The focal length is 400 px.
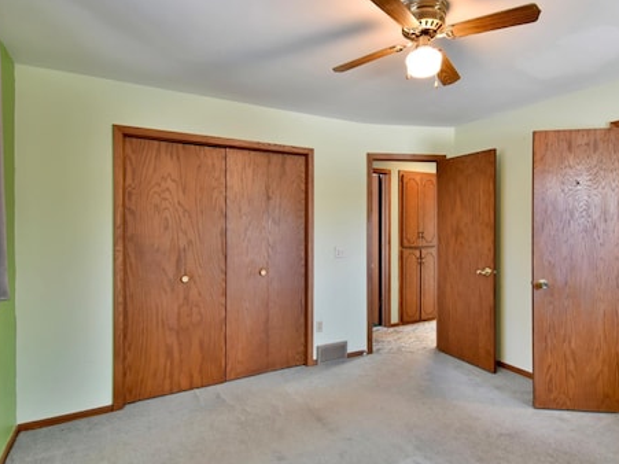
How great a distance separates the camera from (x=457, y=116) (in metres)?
3.61

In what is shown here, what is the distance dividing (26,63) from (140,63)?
692mm

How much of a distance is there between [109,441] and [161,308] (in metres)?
0.94

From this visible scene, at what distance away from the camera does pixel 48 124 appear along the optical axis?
9.30ft

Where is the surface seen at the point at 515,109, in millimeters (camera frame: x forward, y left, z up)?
(3334, -1798, 1069)

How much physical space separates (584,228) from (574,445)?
1396 millimetres

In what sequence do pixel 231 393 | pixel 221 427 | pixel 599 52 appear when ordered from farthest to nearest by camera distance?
pixel 231 393 > pixel 221 427 > pixel 599 52

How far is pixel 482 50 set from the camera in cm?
223

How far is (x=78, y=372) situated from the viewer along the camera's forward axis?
2.90 m

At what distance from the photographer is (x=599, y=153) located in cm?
257

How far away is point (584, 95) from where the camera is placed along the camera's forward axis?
2806mm

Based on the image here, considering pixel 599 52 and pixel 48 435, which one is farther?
pixel 48 435

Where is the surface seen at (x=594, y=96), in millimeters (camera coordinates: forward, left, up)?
(2734, -2092, 991)

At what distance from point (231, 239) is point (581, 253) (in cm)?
267

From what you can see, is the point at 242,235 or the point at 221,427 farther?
the point at 242,235

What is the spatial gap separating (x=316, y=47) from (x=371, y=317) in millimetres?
2622

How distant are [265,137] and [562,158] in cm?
233

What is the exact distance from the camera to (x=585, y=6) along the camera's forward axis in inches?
67.9

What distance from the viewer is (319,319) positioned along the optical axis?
379 centimetres

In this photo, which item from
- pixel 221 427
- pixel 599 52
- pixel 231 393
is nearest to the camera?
pixel 599 52

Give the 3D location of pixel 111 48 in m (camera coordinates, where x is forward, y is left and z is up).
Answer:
(2.49, 1.11, 1.05)

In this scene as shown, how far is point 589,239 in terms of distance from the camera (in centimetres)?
258

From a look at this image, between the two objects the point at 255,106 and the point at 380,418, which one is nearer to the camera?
the point at 380,418
